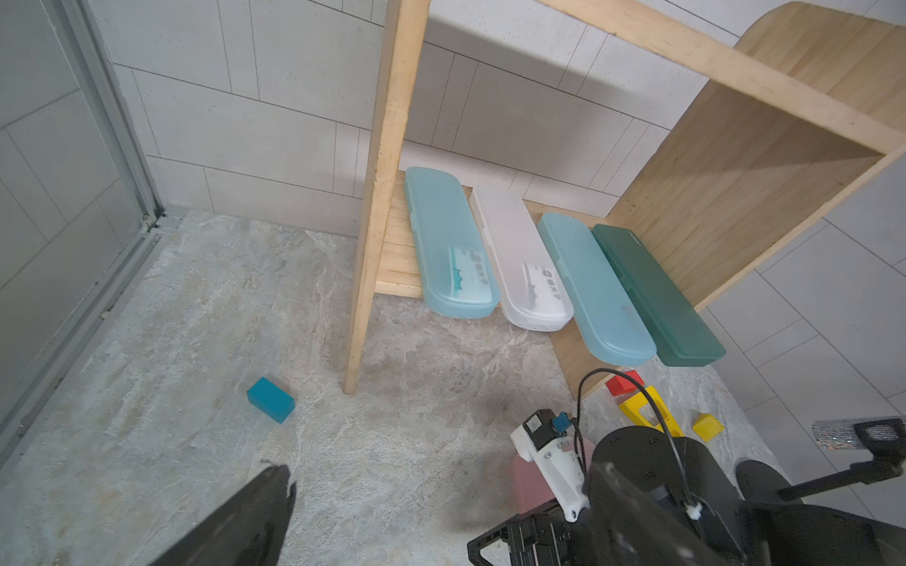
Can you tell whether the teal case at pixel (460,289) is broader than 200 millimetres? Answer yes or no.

no

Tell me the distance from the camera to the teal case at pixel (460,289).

281 millimetres

